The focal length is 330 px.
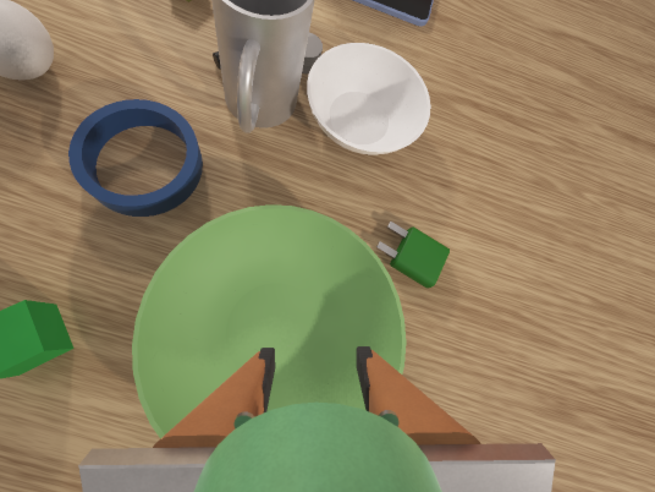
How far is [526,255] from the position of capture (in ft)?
1.08

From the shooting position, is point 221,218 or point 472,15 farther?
point 472,15

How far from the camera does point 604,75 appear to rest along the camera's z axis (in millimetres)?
418

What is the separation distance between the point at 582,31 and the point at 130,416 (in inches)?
25.39

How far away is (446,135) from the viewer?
13.59 inches

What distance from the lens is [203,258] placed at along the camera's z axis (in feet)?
0.79

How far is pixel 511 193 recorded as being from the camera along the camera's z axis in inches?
13.51

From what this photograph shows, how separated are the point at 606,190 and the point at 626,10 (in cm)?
29.9

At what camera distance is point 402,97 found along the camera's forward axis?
0.32 metres

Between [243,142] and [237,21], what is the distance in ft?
0.36

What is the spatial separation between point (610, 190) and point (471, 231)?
0.18m

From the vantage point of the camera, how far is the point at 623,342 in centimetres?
32.6

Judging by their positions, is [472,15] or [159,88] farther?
[472,15]

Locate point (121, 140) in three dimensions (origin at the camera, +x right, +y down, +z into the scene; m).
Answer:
(-0.178, -0.091, 0.273)

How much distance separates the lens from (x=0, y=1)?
0.23m

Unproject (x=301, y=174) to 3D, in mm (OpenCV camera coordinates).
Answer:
(-25, -66, 300)

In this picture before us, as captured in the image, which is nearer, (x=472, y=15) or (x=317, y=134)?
(x=317, y=134)

